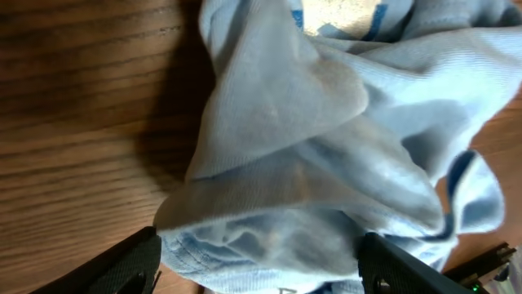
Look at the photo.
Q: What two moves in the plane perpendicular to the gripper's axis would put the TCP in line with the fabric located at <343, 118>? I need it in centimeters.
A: right 2.6 cm, then up 4.5 cm
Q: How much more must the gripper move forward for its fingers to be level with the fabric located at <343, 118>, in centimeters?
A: 0.6 cm
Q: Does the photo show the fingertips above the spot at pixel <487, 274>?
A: yes
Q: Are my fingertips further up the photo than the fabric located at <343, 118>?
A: no
